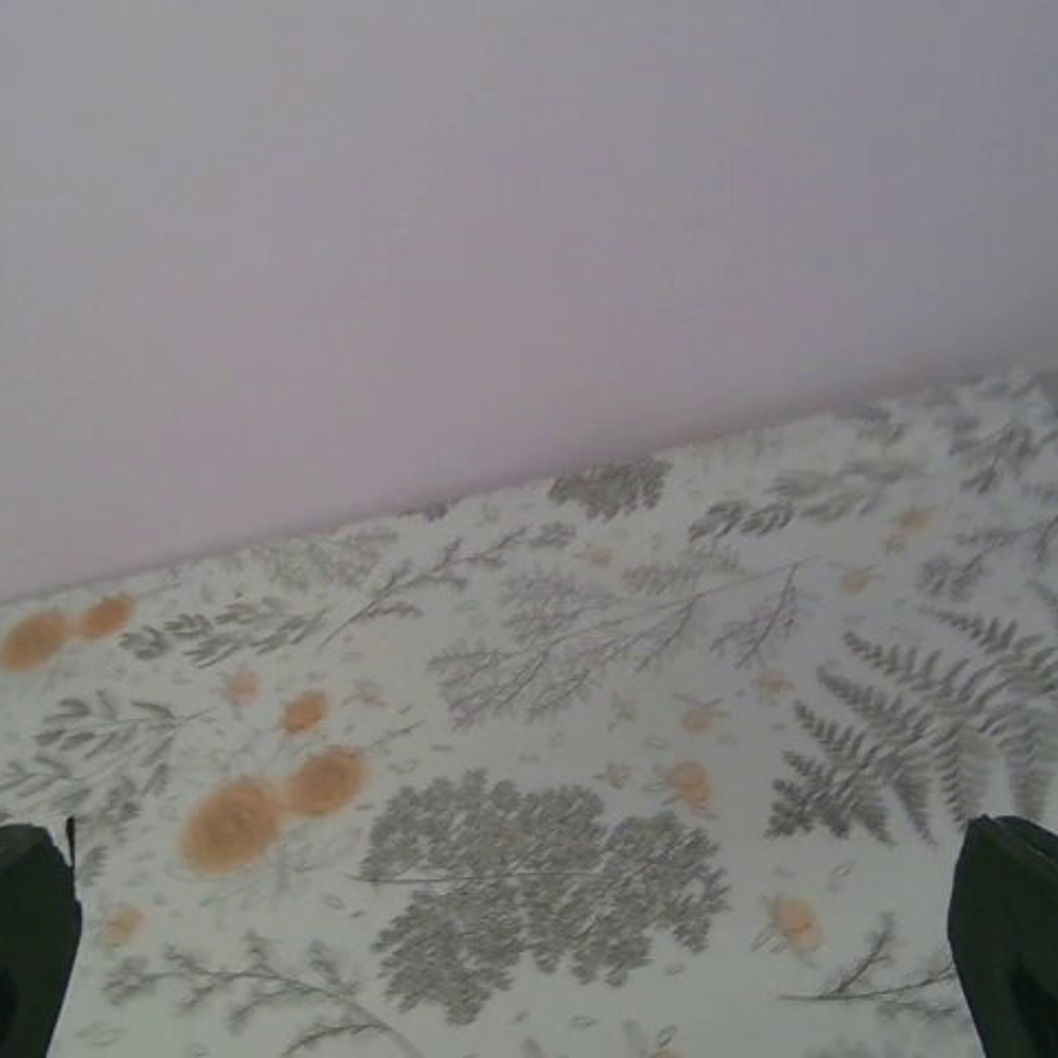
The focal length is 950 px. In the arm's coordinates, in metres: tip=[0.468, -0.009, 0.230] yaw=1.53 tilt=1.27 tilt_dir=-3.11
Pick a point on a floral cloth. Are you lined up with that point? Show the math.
Floral cloth: at (521, 765)
Where the gripper would land if it went straight down: below the image
Error right in the image: about -0.054 m
Error up in the image: about 0.157 m
Image right, in the arm's axes = (cos(yaw), sin(yaw)) = (cos(1.53), sin(1.53)) = (0.041, 0.999)
Image up, in the arm's axes = (-sin(yaw), cos(yaw)) = (-0.999, 0.041)
Move = error right * image right + error up * image up = -0.054 * (0.041, 0.999) + 0.157 * (-0.999, 0.041) = (-0.159, -0.048) m
Goal = tip + move = (0.468, -0.009) + (-0.159, -0.048) = (0.309, -0.057) m
Distance to move = sqrt((-0.159)^2 + (-0.048)^2) = 0.166 m
Lined up (within 0.02 m)? 0.166 >= 0.02, so no
